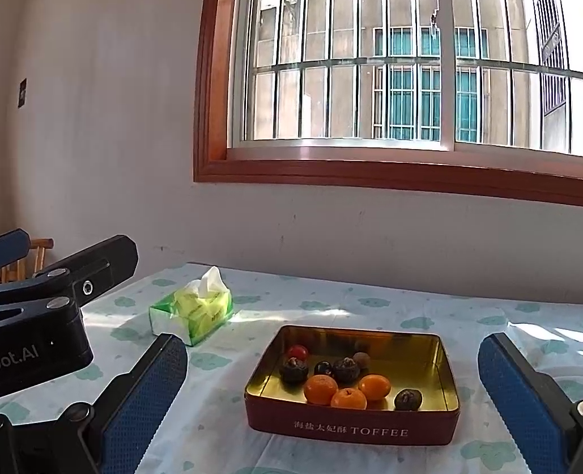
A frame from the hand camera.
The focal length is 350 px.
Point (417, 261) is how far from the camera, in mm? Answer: 839 millimetres.
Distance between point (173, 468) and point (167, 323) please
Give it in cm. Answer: 28.7 centimetres.
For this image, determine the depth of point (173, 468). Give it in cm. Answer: 28.3 centimetres.
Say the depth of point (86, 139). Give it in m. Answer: 1.400 metres.
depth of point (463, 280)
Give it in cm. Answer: 79.3 centimetres.
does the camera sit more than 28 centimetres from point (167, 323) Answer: Yes.
